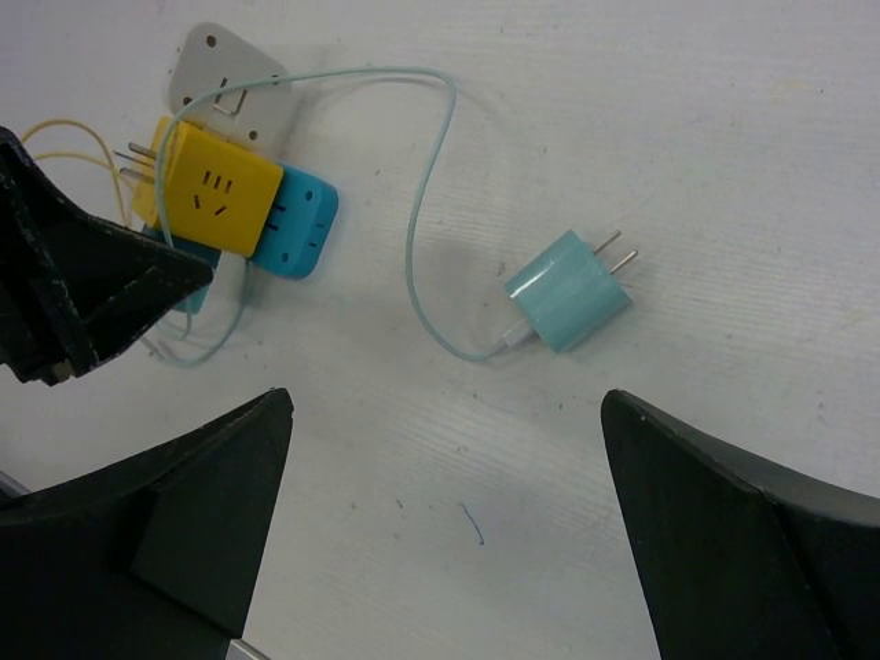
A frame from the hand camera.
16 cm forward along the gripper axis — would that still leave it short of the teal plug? No.
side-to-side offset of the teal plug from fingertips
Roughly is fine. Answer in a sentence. Measured sideways from the fingers, the position of the teal plug is 5 cm to the right.
